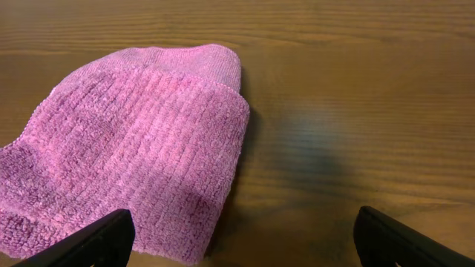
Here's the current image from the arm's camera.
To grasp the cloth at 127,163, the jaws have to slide left.
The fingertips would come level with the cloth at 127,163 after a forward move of 0.06 m.
